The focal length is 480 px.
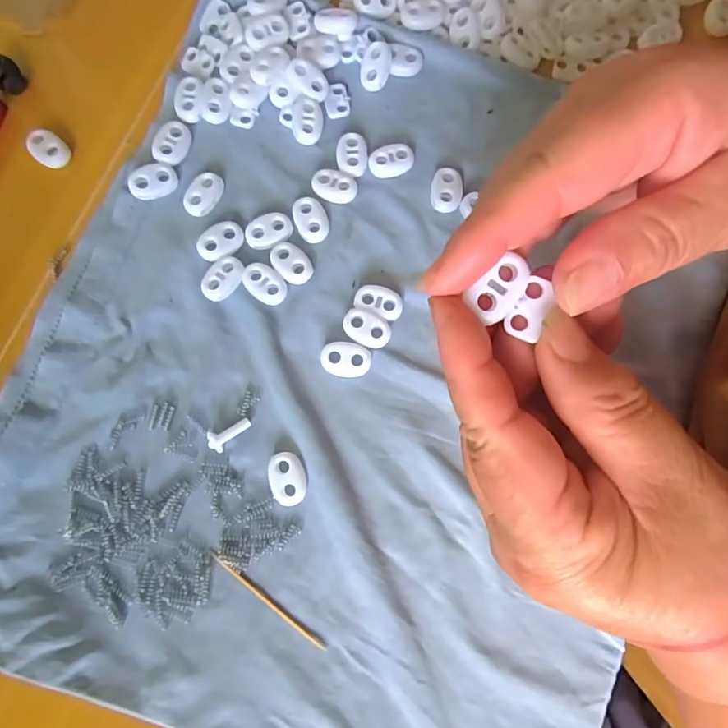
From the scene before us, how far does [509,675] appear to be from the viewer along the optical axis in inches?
7.72

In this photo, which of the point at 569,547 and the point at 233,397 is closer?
the point at 569,547

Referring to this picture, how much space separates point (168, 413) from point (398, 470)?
0.105 meters

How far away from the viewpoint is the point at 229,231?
0.228 metres

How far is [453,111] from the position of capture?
248mm

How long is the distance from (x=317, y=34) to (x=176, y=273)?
0.140 meters

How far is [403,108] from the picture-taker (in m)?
0.246

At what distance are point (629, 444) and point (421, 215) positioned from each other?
0.148m

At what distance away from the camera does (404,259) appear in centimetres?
23.1

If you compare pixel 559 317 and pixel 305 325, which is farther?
pixel 305 325

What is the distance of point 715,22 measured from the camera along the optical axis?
0.252 m

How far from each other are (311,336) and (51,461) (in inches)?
4.98

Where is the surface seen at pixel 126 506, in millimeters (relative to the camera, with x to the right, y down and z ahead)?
(-101, 61, 206)

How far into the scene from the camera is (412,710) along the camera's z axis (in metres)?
0.192

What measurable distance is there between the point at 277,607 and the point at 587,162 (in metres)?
0.194

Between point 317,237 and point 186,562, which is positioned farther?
point 317,237

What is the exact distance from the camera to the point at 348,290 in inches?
8.94

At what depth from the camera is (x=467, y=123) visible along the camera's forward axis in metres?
0.246

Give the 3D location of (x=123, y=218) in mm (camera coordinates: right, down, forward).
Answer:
(-116, -70, 233)

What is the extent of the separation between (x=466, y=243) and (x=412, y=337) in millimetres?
96

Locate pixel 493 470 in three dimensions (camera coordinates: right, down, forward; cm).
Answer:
(3.4, 2.8, 12.6)
